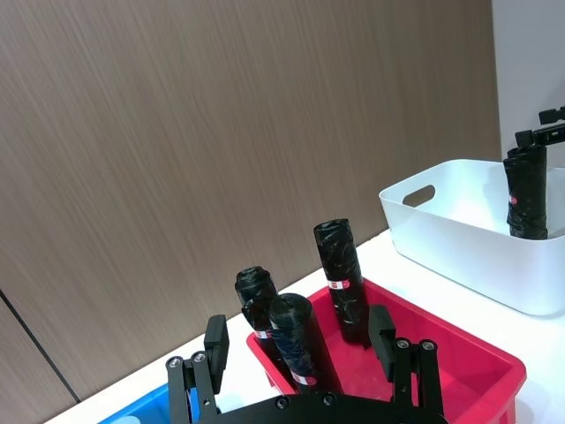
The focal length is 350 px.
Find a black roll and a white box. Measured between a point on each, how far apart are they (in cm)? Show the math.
Black roll: at (297, 333), depth: about 29.5 cm
White box: at (455, 234), depth: about 46.2 cm
Gap across the image: about 22.9 cm
Depth gap = 46.2 - 29.5 = 16.7 cm
Distance = sqrt(gap across the image^2 + depth gap^2) = sqrt(22.9^2 + 16.7^2) = 28.3 cm
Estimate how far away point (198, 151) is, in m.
0.528
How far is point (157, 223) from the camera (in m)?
0.521
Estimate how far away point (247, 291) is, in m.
0.375
